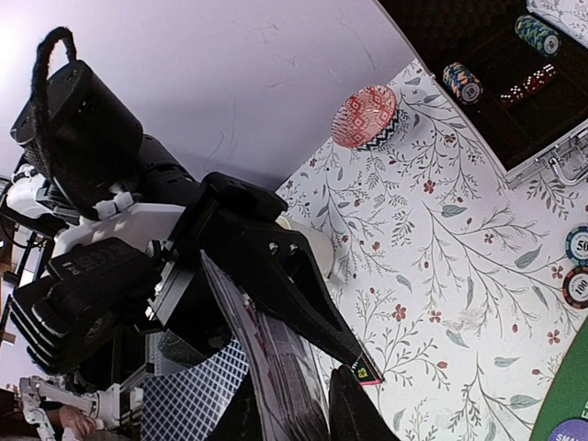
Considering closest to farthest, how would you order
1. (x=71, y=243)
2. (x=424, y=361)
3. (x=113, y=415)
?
(x=71, y=243) < (x=424, y=361) < (x=113, y=415)

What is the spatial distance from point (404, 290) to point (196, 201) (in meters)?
0.29

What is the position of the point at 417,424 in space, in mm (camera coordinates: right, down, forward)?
(129, 217, 264)

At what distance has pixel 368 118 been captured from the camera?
488mm

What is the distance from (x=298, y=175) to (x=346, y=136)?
0.14 meters

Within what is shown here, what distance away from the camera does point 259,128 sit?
59.7cm

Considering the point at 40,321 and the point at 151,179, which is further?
the point at 151,179

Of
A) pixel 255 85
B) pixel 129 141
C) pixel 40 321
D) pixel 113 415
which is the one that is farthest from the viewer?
pixel 113 415

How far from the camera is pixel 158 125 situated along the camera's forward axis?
54.0 cm

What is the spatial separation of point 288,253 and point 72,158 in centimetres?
12.4

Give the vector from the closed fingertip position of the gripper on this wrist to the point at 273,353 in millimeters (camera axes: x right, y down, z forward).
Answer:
(-9, -7, 6)

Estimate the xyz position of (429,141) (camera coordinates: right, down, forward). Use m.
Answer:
(0.187, -0.107, 0.401)

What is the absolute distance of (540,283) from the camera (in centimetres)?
23.5

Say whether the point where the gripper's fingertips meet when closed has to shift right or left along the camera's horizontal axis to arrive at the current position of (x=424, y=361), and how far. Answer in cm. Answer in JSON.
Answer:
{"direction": "right", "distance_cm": 13.8}

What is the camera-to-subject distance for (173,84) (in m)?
0.49

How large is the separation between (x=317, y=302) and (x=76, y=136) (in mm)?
146

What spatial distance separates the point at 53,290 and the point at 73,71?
0.12 metres

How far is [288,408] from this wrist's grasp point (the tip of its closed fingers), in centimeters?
2.5

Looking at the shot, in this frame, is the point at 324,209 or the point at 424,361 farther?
the point at 324,209

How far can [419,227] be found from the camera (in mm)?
366

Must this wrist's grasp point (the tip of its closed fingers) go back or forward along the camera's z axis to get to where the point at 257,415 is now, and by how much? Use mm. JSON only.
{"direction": "back", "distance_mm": 29}

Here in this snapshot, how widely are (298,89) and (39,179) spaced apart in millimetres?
459

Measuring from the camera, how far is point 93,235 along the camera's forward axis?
3.69 inches

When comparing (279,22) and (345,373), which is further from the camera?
(279,22)

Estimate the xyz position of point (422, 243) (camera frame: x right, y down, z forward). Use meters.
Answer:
(0.152, 0.029, 0.355)

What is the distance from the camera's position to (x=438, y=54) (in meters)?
0.37

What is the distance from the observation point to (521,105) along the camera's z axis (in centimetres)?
29.5
